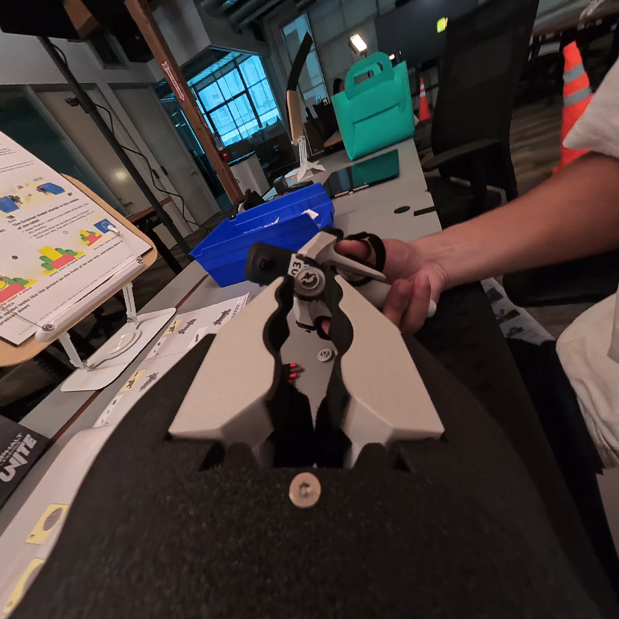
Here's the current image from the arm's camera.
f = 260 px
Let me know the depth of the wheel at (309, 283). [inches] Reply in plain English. The camera sees the wheel at (309, 283) at a depth of 5.5 inches.
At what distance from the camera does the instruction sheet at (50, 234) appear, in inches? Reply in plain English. The distance from the camera to the instruction sheet at (50, 234) is 17.7 inches.
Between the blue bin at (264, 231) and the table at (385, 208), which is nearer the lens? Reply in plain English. Looking at the table at (385, 208) and the blue bin at (264, 231), what sits nearer the lens is the blue bin.
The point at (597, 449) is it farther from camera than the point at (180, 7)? No.
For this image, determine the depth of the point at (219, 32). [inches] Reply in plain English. The camera sees the point at (219, 32) at a depth of 178.7 inches.
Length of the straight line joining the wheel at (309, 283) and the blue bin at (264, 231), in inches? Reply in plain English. The wheel at (309, 283) and the blue bin at (264, 231) sit about 15.6 inches from each other.
